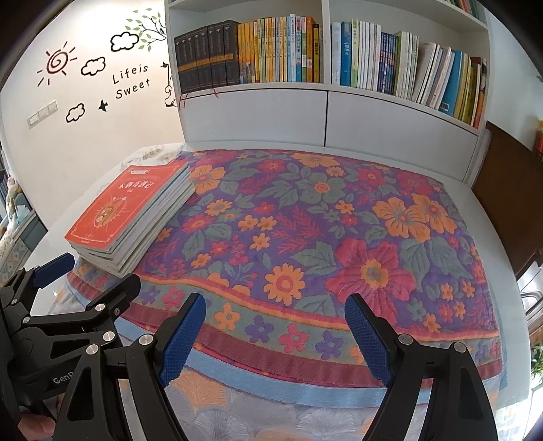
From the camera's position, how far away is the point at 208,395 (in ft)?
0.512

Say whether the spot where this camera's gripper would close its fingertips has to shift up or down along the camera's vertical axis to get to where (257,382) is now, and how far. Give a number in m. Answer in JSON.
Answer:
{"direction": "down", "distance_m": 0.099}

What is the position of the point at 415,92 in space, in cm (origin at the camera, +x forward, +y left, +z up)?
(37.5, -40.3, 42.0)

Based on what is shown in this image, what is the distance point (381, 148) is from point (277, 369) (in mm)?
601

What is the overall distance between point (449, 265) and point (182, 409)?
0.397 metres

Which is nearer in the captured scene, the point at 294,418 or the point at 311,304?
the point at 294,418

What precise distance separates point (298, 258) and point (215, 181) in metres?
0.259

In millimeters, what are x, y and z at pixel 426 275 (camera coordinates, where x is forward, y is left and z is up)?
(232, -212, -48)

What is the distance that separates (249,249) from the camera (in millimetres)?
281

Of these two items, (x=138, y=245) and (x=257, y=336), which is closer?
(x=257, y=336)

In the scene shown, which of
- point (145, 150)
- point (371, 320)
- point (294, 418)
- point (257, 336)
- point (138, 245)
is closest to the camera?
point (371, 320)

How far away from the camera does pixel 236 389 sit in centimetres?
16.1

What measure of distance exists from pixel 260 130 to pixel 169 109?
5.940 ft

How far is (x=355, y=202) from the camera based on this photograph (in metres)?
0.348

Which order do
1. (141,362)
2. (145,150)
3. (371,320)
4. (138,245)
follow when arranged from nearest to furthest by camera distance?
(141,362)
(371,320)
(138,245)
(145,150)

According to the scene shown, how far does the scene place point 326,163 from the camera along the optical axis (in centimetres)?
45.2

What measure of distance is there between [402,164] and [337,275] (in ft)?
1.507

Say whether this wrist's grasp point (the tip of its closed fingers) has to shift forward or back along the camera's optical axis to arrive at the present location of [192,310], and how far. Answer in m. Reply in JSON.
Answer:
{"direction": "back", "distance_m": 0.037}

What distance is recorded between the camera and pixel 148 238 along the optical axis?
28.4cm

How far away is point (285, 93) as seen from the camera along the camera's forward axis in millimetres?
477

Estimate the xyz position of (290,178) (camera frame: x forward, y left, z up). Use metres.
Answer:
(0.407, -0.034, 0.124)

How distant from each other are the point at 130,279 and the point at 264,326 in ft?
0.460

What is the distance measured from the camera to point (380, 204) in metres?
0.340

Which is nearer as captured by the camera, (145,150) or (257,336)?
(257,336)

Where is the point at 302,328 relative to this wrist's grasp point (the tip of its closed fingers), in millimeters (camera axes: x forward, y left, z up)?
(74, -29, -55)

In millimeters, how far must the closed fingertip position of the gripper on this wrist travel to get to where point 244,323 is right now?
101

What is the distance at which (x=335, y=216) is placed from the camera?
324 mm
